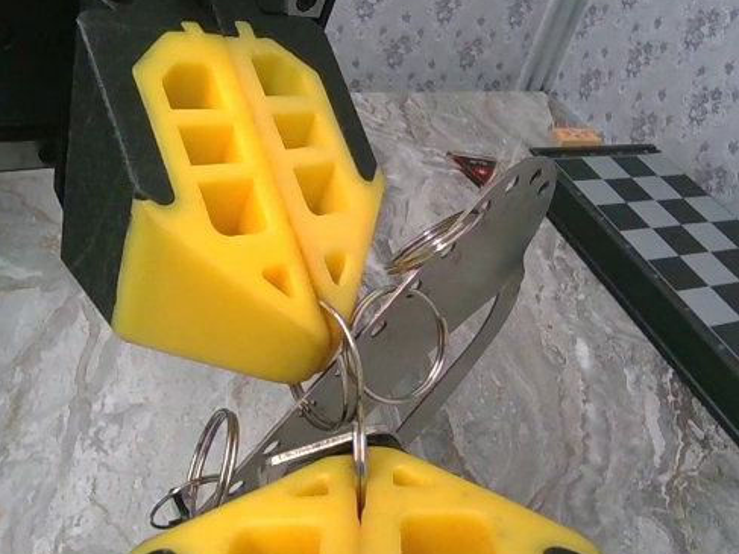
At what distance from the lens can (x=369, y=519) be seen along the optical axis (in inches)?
2.80

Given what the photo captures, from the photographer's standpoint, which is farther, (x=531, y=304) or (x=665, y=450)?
(x=531, y=304)

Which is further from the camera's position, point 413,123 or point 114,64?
point 413,123

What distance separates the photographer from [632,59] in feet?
2.501

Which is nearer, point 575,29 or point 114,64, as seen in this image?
point 114,64

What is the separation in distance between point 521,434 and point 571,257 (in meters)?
0.227

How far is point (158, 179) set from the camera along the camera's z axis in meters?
0.092

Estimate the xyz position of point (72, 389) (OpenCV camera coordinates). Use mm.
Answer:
(-193, 73, 380)

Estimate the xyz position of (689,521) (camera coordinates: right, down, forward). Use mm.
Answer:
(214, 163, 403)

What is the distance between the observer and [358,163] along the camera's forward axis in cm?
11.8

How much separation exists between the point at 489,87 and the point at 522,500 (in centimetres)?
67.6

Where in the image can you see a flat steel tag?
(480, 267)

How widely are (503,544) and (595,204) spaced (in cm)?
57.3

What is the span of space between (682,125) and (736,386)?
1.248 feet

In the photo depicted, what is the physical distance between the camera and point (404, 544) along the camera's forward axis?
7.2cm

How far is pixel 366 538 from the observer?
6.7cm

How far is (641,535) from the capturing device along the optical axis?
1.277ft

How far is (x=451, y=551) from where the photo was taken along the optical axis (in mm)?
74
